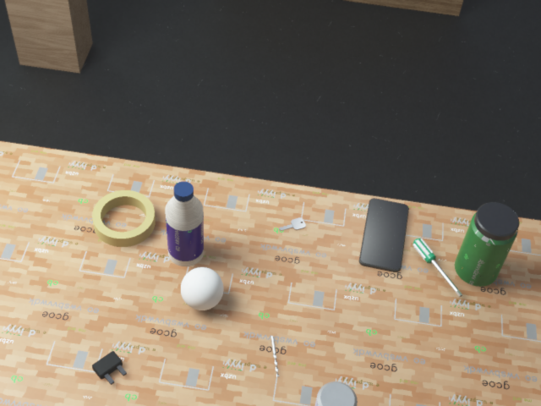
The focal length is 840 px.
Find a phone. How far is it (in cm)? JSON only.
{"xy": [384, 235], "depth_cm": 142.1}
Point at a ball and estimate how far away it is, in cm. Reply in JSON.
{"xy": [202, 288], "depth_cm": 127.1}
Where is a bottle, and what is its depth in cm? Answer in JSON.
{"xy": [184, 226], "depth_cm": 128.4}
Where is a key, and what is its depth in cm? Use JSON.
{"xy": [294, 225], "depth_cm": 143.1}
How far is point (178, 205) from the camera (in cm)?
126.9
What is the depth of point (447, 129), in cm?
256.1
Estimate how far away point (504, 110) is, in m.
2.63
